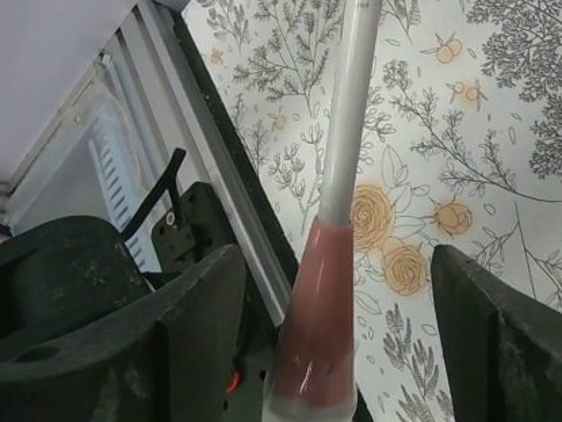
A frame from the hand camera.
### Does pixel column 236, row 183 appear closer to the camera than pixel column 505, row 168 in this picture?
no

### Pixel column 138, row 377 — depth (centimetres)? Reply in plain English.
Maybe 7.9cm.

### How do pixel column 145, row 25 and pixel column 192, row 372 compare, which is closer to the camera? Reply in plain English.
Pixel column 192, row 372 is closer to the camera.

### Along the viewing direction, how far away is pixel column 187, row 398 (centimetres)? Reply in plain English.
About 10.1cm from the camera.

